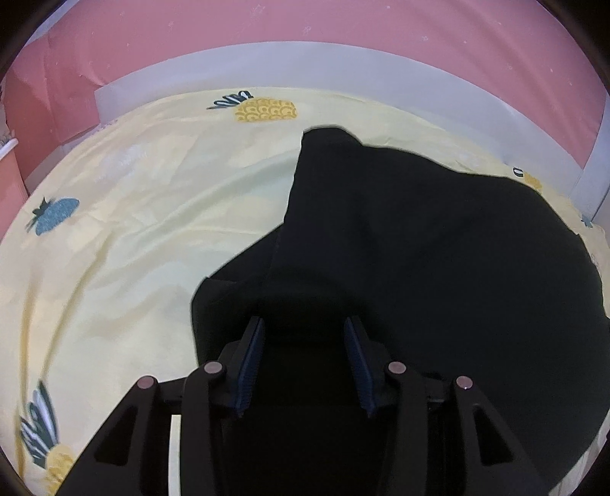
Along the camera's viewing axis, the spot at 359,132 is 0.32 metres out.
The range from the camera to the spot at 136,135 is 0.30 metres.
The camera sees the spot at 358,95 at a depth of 0.40 metres.
